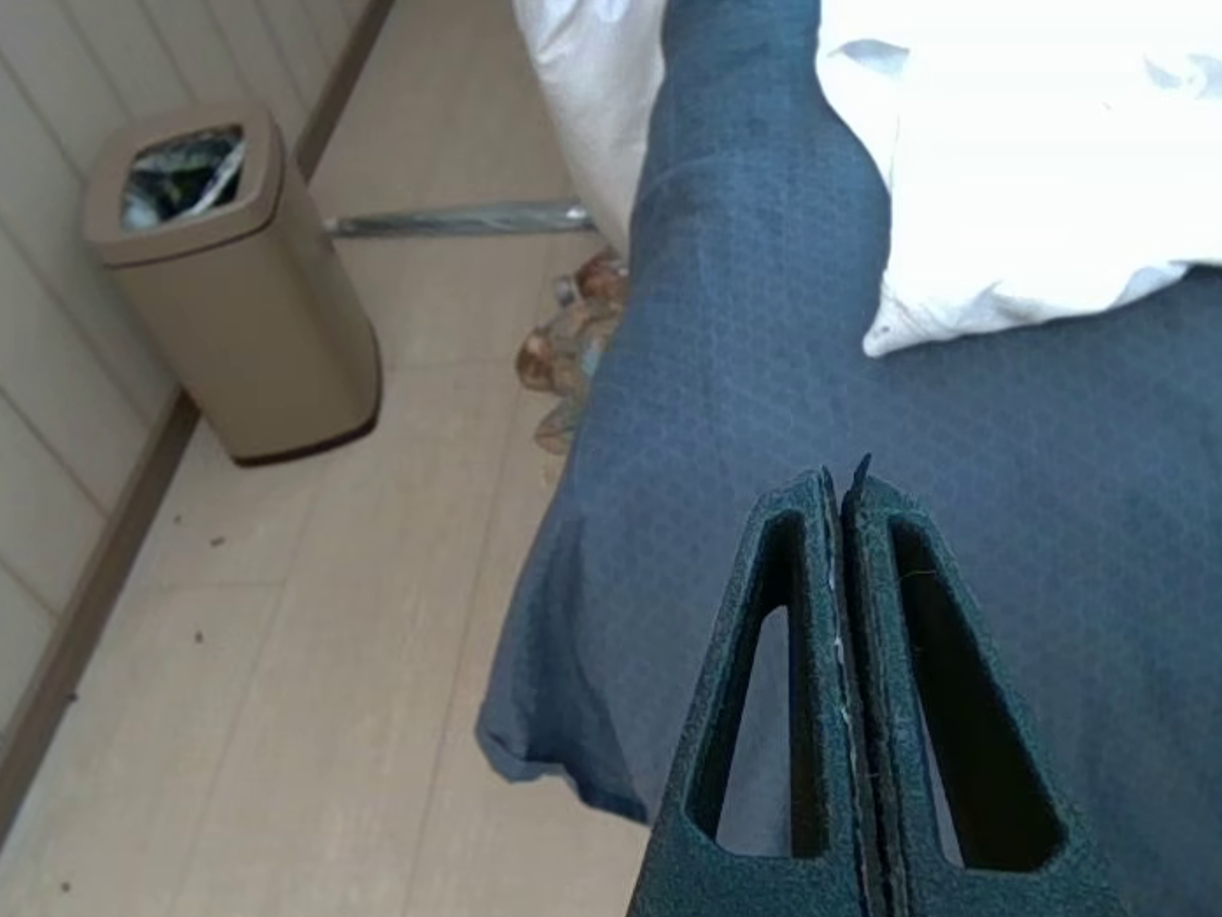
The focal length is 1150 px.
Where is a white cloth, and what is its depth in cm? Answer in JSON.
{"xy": [1150, 90], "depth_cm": 40.1}
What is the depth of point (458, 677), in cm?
123.2
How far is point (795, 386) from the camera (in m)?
0.377
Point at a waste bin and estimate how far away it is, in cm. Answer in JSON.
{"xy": [200, 221], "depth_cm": 117.0}
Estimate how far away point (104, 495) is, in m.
1.341
